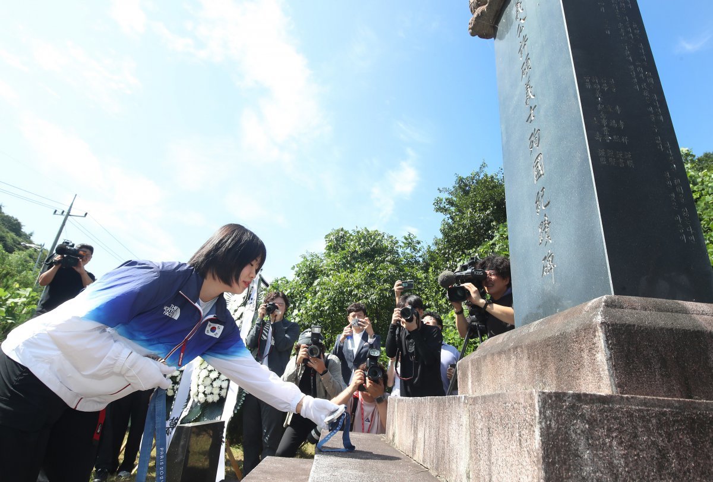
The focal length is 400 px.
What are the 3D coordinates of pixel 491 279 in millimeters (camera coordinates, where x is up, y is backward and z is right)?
(-319, -3359, 1125)

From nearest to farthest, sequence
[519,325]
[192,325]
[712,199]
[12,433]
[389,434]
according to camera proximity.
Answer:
[12,433], [192,325], [519,325], [389,434], [712,199]

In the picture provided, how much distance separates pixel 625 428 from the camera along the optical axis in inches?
43.4

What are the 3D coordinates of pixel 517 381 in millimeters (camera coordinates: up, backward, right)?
(-704, -2021, 805)

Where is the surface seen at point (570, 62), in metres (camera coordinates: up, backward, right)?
(1.04, -2.36, 1.25)

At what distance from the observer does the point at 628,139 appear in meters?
2.17

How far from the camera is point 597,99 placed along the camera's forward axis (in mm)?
2254

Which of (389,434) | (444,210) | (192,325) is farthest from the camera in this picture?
(444,210)

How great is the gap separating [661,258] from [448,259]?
1388 cm

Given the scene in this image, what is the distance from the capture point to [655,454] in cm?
110

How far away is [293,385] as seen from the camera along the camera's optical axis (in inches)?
97.7

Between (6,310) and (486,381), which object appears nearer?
(486,381)

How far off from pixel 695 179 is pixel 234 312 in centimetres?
636

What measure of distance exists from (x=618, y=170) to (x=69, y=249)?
5054 millimetres

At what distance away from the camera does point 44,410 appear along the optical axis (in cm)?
174

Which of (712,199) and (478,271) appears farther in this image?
(712,199)

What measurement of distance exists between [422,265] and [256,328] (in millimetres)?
14018

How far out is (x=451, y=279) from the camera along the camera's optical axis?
11.0 feet

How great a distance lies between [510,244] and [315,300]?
893 centimetres

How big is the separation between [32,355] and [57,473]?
688 millimetres

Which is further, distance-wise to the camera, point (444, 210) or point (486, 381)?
point (444, 210)

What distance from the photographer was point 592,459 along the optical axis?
106 cm

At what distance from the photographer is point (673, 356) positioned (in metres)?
1.46
